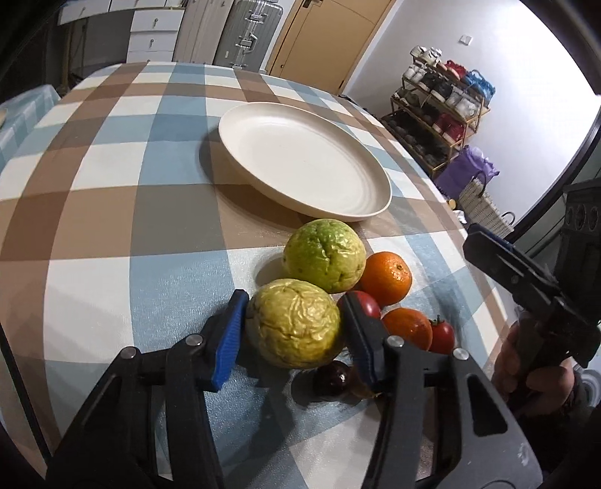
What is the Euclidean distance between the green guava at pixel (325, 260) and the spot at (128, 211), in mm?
139
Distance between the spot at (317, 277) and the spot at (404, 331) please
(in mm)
67
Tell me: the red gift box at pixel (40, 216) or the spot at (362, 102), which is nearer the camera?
Not in frame.
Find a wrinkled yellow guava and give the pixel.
(295, 324)
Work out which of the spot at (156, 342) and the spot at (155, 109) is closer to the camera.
spot at (156, 342)
